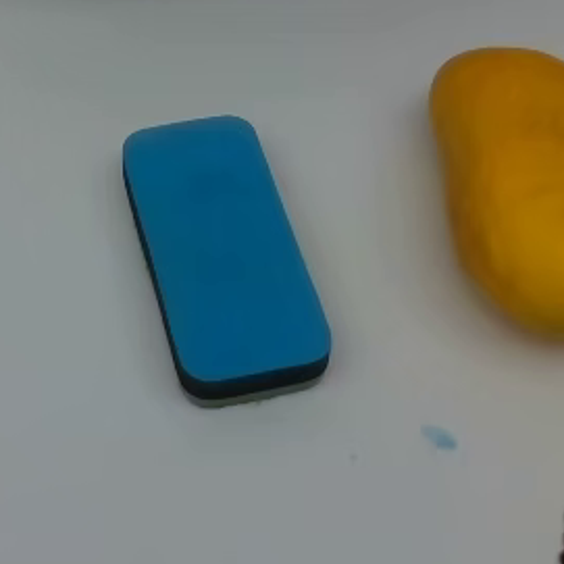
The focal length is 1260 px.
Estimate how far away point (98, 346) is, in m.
0.42
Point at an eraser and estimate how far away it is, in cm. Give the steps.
Position in the image: (225, 259)
Opposite edges: (152, 278), (296, 237)
Size in pixels = sqrt((296 - 152)^2 + (278 - 237)^2) = 150 px
Actual size: about 5.0 cm
Depth = focal length * actual size / size in pixels = 1260 * 5.0 / 150 = 42.0 cm
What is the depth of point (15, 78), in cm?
49.0
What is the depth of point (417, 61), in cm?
48.6
